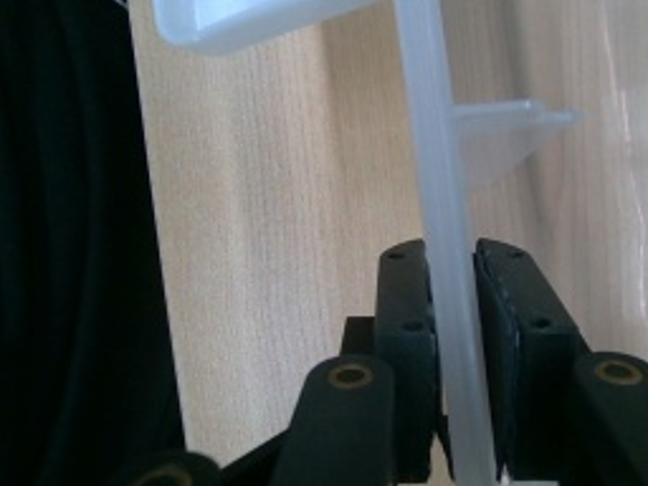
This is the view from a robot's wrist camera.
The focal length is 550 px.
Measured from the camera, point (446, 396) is 2.7 in away.
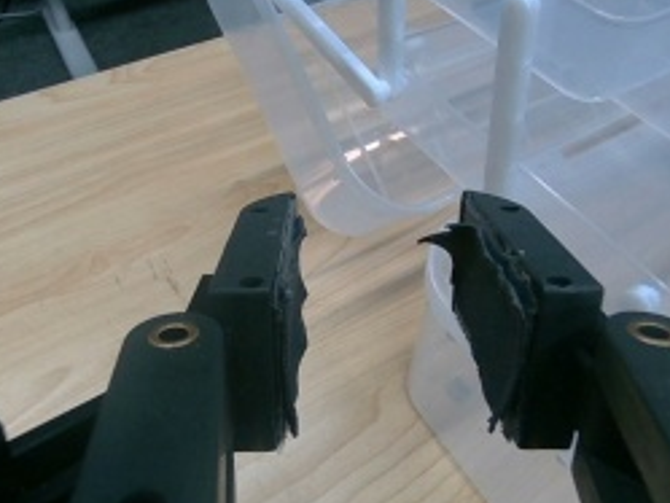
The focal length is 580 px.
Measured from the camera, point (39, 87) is 57.2 in away.
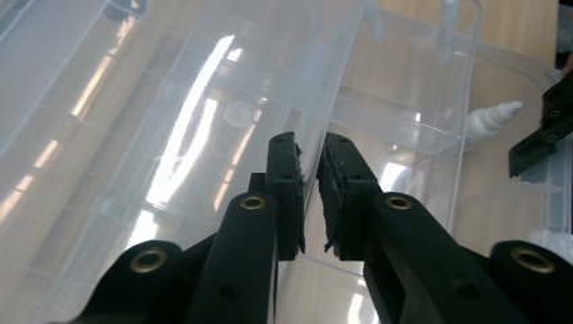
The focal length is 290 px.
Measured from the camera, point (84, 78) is 11.3 in away.
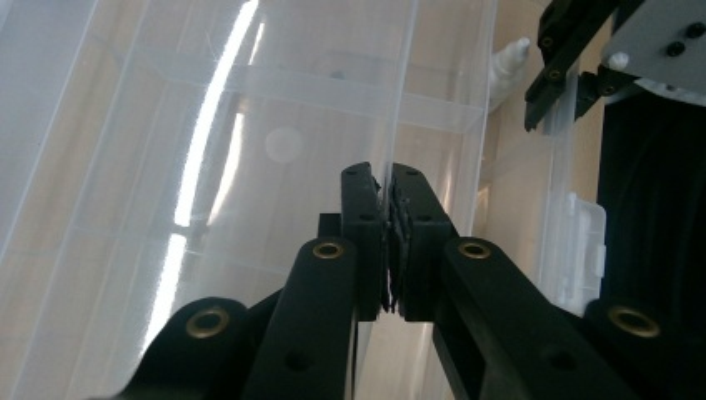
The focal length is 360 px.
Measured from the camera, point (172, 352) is 2.2 in away.
